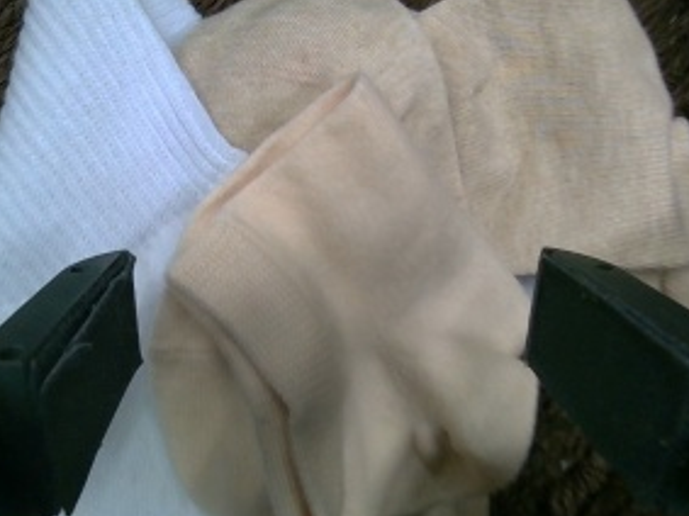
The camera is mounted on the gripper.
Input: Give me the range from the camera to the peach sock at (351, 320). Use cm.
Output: The peach sock at (351, 320) sits about 12.0 cm away.
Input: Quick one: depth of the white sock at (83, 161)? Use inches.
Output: I'd say 4.4 in.
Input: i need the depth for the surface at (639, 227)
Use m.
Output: About 0.146 m.
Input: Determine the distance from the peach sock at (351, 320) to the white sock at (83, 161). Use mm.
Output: Straight line: 70 mm.
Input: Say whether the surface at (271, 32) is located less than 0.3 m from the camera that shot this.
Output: yes
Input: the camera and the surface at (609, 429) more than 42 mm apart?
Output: yes
